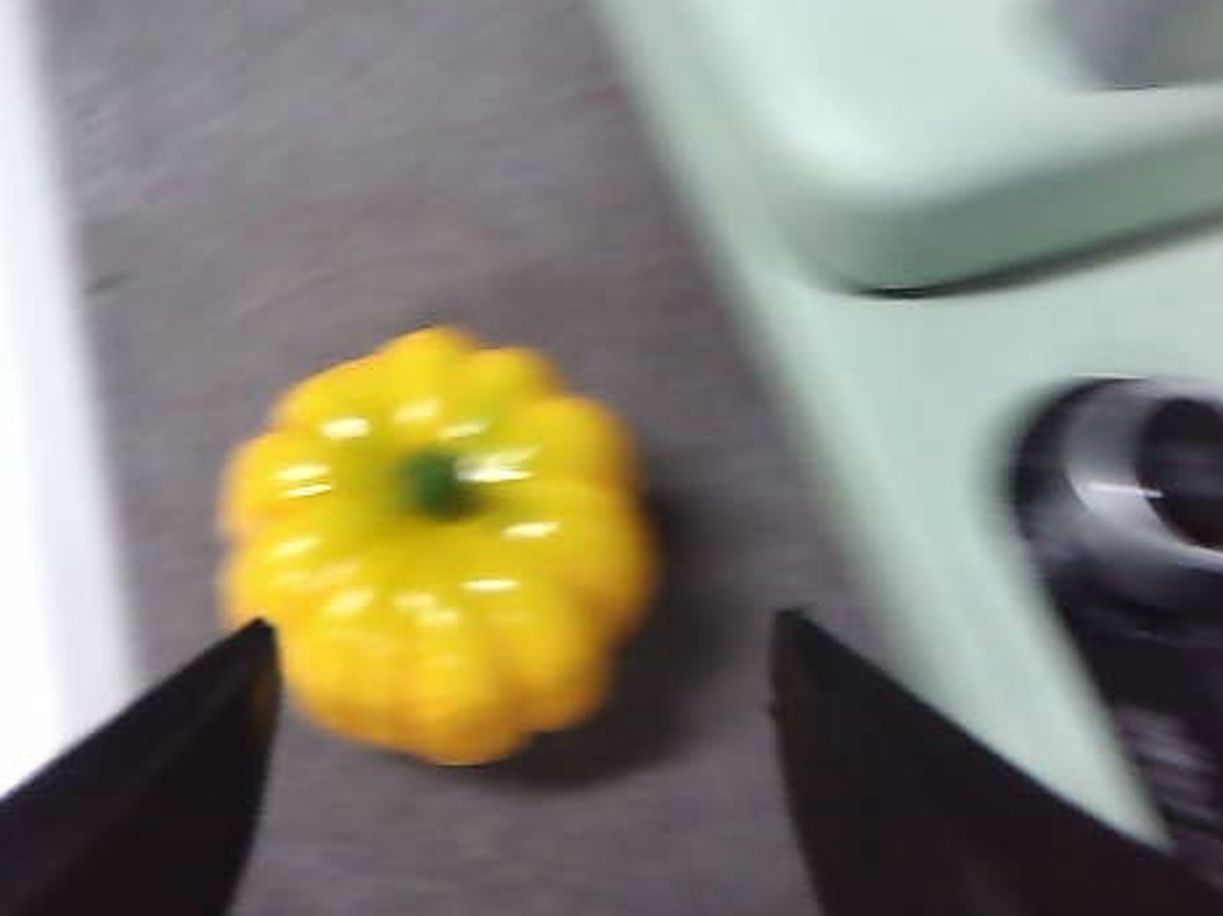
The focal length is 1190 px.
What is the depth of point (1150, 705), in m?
0.186
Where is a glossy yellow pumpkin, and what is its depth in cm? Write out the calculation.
Position in the image: (432, 520)
Edges: (226, 486), (647, 601)
Size in the image = sqrt((647 - 226)^2 + (601 - 486)^2) = 436 px
Real size: about 8.3 cm
Distance from the camera = focal length * real size / size in the image = 1190 * 8.3 / 436 = 22.7 cm
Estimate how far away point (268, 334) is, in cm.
28.9
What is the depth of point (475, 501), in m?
0.218
